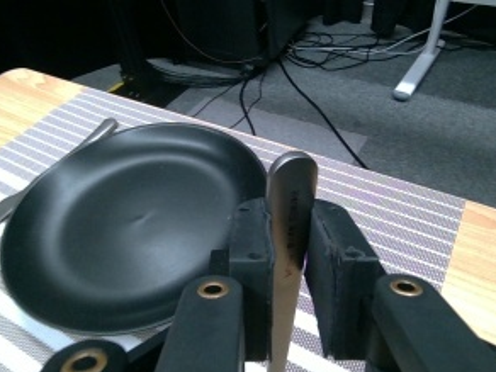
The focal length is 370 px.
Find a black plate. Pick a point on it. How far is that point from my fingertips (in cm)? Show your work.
Where the fingertips would meet: pixel (285, 225), depth: about 11.2 cm
Black plate: pixel (118, 226), depth: about 30.3 cm
Forward = object depth - fingertip depth = 30.3 - 11.2 = 19.1 cm
Right of the fingertips: about -12.2 cm
Down from the fingertips: about 1.3 cm
Straight-line distance = sqrt(forward^2 + right^2 + down^2) = sqrt(19.1^2 + (-12.2)^2 + 1.3^2) = 22.7 cm
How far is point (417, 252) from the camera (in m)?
0.276
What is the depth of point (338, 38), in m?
1.799
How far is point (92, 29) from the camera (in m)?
1.419
